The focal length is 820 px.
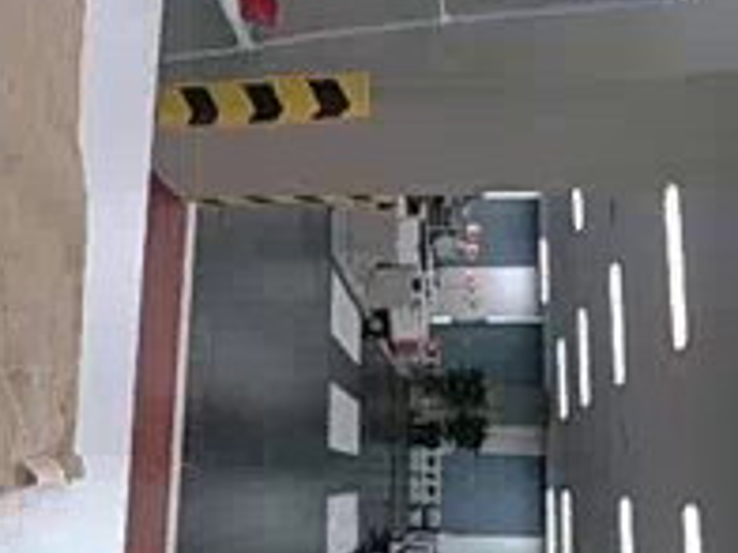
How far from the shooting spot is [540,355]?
1199.8 centimetres

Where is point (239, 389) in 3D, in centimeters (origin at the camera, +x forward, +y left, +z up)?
(396.2, 64.3, -55.5)

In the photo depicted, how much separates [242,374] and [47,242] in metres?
3.639

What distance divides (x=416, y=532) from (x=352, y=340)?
15.966 feet

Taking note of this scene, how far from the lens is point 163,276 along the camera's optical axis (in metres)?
2.940

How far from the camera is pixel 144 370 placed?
273.0 centimetres

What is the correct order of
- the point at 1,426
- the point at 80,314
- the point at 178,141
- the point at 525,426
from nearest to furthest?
the point at 1,426
the point at 80,314
the point at 178,141
the point at 525,426

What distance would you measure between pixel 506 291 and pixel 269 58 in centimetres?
978.8

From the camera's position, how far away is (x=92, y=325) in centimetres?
52.7

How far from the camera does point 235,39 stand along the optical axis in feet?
7.672

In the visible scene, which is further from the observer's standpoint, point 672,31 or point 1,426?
point 672,31

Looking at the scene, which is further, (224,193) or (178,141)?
(224,193)

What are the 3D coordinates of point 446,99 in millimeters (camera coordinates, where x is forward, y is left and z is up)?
(2274, -204, 481)

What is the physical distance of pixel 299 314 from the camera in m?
5.420

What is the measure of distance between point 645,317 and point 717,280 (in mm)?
2252

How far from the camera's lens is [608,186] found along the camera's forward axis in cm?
291.8

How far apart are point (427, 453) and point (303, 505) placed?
663.9cm

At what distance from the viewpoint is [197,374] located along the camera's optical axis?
334.4 cm

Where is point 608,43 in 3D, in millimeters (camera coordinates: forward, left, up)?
(2221, -618, 609)

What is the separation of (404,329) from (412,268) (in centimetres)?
94.8

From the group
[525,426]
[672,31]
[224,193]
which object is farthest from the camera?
[525,426]

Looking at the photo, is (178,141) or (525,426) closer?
(178,141)

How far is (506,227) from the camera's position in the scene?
1192.2cm
